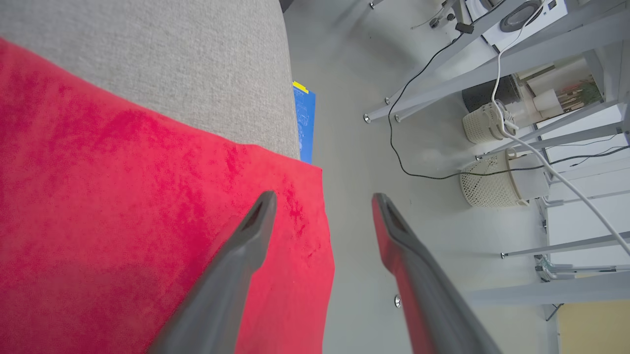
The garment seen at (x=123, y=196) and the spot at (x=102, y=124) are 0.04m apart.
The distance from the camera to the garment seen at (x=123, y=196) is 0.12m.
The distance from the camera to the spot at (x=102, y=124) comes out to 0.13m.
Along the camera's viewing axis, the spot at (x=195, y=115) is 0.17m out.
The depth at the spot at (x=470, y=151) is 1.83m.
The straight-line distance between the spot at (x=470, y=151) and the spot at (x=107, y=63) is 2.14m.
